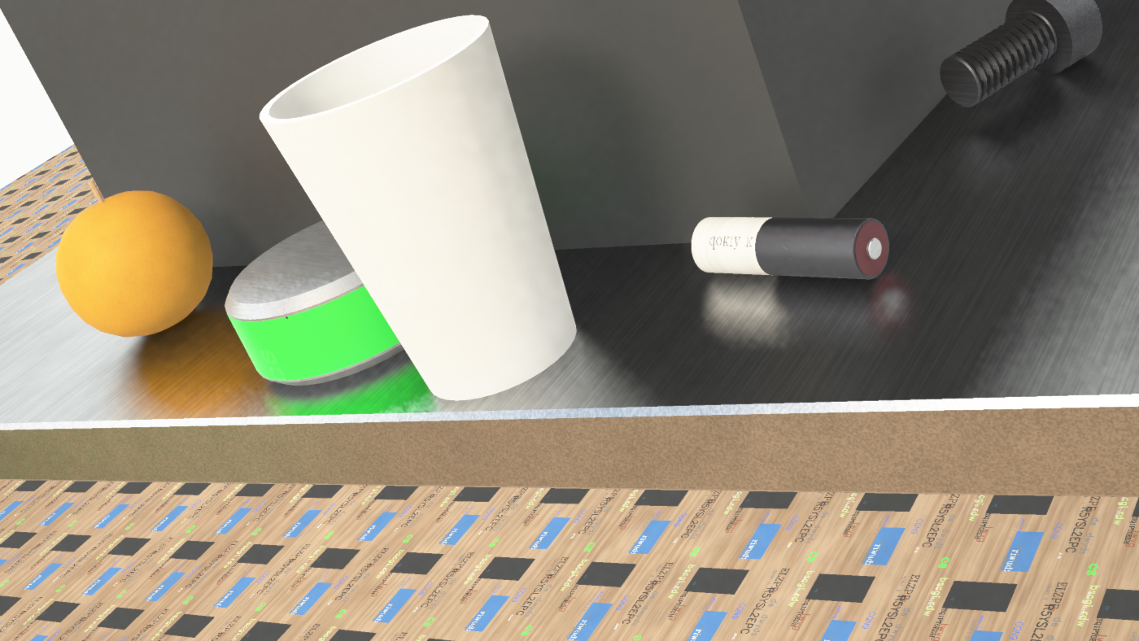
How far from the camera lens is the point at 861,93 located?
503mm

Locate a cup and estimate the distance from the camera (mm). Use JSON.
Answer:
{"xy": [433, 202], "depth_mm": 431}

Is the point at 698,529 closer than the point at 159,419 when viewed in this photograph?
No

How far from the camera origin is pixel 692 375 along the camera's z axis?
0.427m

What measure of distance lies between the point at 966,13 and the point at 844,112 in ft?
0.337

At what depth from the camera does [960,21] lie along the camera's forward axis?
0.558 meters

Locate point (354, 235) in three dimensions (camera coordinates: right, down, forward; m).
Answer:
(-0.065, -0.026, 0.443)

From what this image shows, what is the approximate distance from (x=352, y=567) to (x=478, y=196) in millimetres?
1611

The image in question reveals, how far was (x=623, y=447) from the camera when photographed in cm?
43.2

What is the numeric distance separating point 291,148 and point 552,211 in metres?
0.138

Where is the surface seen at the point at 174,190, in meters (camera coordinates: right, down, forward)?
(-0.186, -0.061, 0.688)

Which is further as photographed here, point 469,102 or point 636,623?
point 636,623

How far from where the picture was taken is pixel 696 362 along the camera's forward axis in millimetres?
433

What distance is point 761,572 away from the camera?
5.364 feet

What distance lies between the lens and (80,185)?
4.900 meters

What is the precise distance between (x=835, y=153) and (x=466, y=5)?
0.457 ft

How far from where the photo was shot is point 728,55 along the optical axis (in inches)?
18.15

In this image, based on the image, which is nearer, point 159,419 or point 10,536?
point 159,419
